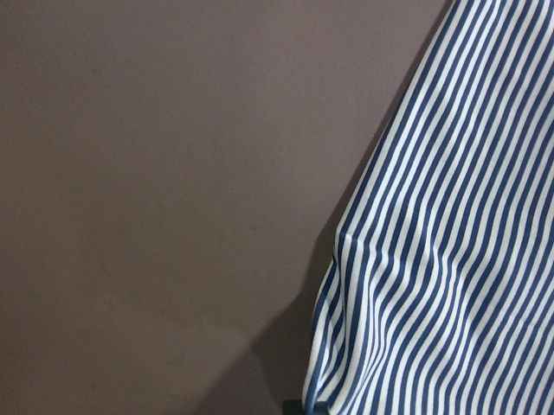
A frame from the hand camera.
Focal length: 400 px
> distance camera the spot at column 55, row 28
Roughly 19.8 cm.
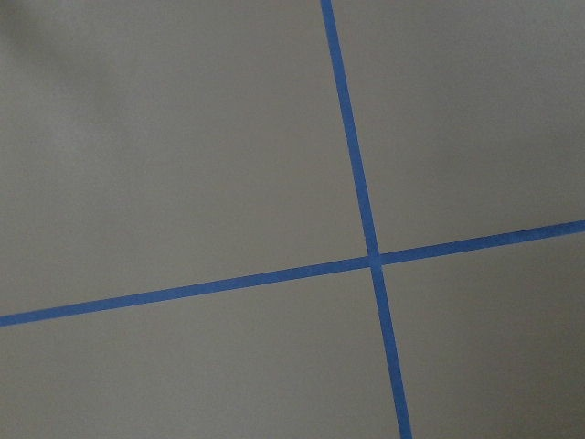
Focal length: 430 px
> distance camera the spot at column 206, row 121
Roughly 40.4 cm.
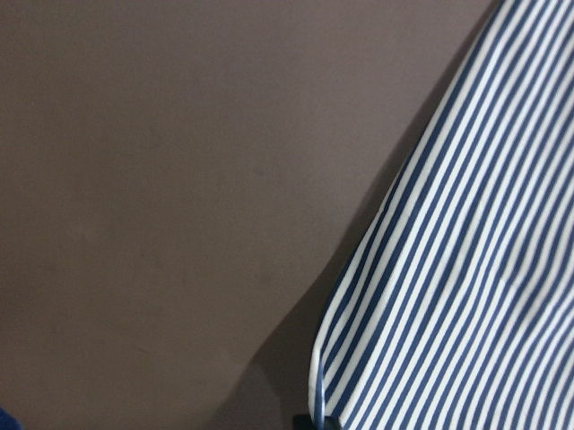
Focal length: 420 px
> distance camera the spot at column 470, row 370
Roughly 17.8 cm.
